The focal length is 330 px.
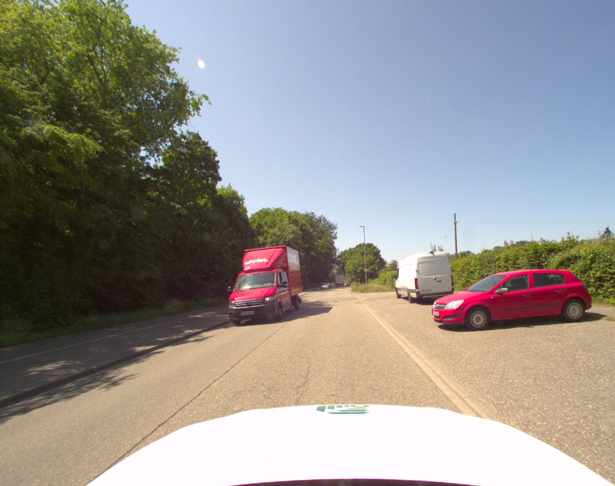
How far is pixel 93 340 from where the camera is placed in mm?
10360

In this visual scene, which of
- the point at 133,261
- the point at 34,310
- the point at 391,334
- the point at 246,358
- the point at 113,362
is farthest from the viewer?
the point at 133,261

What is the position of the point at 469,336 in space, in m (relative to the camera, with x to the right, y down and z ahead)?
(3.81, 2.16, 7.11)

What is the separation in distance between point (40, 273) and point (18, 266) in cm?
57

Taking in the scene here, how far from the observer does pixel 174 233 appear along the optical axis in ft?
80.8

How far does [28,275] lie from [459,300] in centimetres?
1393

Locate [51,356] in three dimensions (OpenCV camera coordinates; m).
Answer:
(-6.14, 2.74, 8.23)

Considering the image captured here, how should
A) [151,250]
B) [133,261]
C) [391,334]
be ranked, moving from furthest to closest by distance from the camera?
[151,250], [133,261], [391,334]

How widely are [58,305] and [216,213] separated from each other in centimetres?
1769

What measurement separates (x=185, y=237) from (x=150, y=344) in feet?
61.3

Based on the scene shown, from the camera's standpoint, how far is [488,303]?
797 cm

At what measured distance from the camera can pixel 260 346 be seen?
25.0 feet

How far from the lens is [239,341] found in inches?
345

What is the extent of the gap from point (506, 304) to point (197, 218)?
24.6 meters

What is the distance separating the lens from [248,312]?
13.1m

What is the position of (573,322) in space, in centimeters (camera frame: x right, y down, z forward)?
(681, 198, 751)

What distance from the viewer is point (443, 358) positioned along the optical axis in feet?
18.2

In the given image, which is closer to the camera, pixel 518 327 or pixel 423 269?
pixel 518 327

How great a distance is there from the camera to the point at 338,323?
36.1 feet

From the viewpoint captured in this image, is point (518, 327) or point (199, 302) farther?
point (199, 302)

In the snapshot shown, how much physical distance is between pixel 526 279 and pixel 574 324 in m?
1.52

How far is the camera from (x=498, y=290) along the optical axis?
8.06 m
